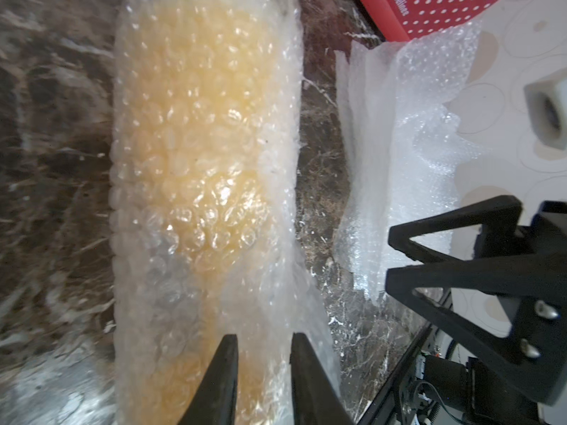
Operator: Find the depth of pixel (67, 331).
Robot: about 11.1 cm
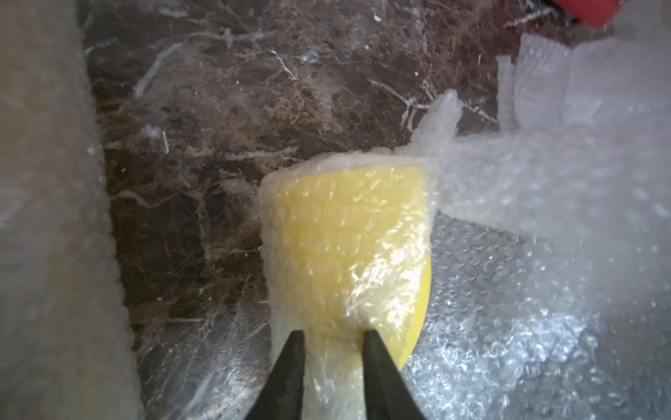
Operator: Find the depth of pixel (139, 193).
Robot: about 13.0 cm
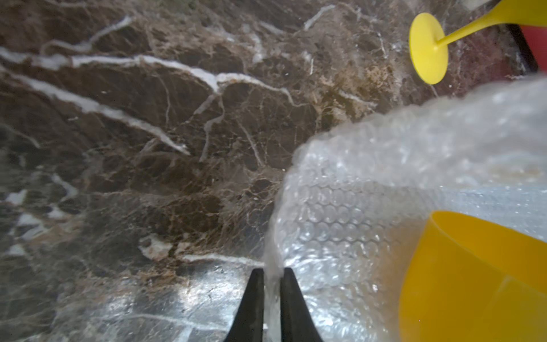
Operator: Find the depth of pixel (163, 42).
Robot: about 11.4 cm
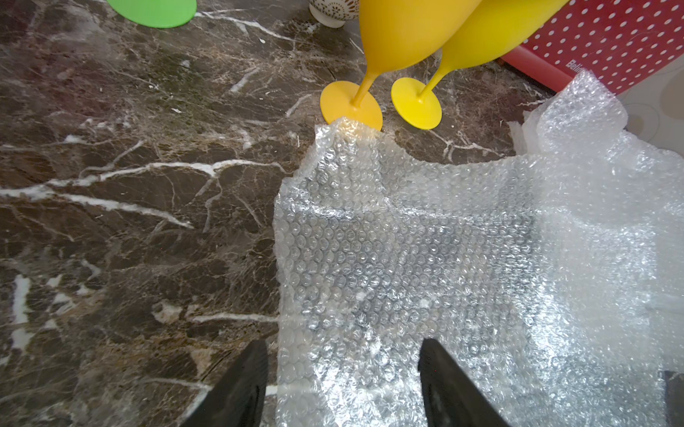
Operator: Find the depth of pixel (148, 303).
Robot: about 16.6 cm
